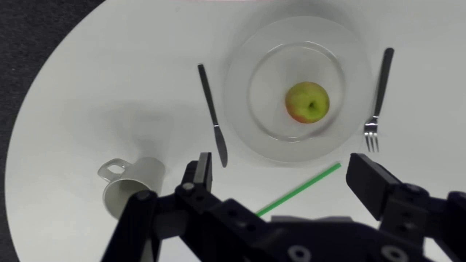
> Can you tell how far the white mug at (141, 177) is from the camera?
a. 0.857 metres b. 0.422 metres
b.
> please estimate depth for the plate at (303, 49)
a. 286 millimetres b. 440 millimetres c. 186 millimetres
b.
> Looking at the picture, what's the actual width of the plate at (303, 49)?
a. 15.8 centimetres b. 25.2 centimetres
b.
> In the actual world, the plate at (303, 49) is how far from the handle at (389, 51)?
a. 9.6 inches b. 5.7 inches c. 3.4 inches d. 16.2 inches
b.
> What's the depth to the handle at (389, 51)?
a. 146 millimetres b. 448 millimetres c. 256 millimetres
b.
